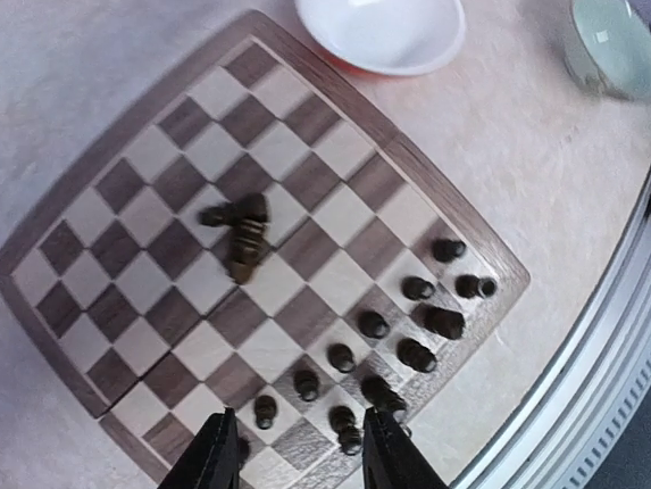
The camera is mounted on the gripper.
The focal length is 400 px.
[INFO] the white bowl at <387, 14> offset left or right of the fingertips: Right: 7 cm.
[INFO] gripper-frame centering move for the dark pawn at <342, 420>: Right: 3 cm, then down: 12 cm.
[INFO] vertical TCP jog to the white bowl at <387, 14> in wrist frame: Up: 12 cm.
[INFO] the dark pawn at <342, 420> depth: 23 cm.
